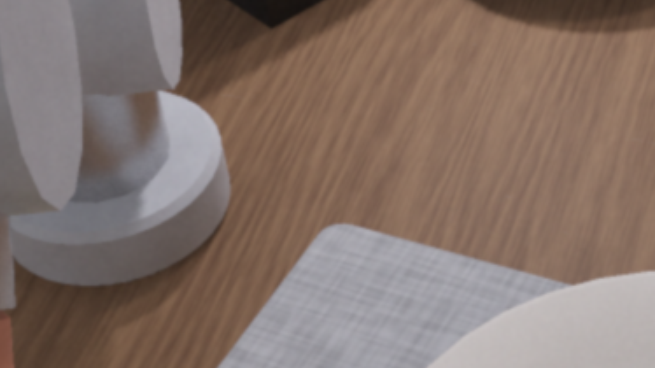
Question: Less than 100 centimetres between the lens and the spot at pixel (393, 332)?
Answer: yes

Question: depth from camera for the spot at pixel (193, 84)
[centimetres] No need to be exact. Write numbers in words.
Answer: eighty-six centimetres

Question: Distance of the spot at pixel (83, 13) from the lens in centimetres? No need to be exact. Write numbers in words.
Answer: sixty-six centimetres

